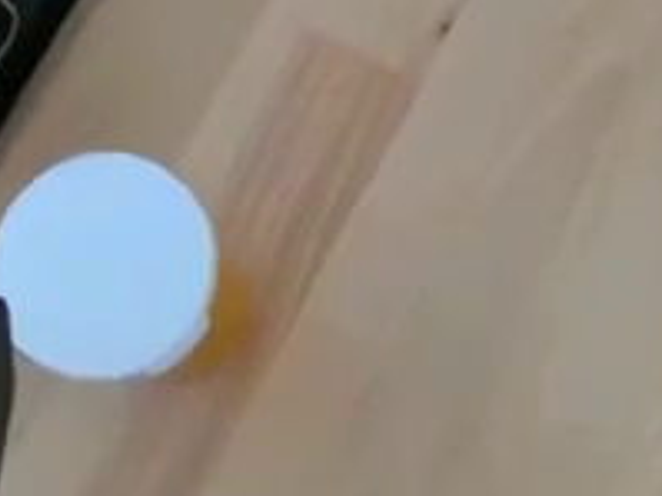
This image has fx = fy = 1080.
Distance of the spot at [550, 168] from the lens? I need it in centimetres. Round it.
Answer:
27 centimetres
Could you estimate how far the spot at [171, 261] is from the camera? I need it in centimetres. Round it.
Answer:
21 centimetres
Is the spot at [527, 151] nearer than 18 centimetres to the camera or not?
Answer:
Nope
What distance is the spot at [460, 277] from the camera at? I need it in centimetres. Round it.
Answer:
27 centimetres
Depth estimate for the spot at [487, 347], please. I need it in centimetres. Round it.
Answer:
26 centimetres
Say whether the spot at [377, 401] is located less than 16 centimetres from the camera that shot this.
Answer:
Nope
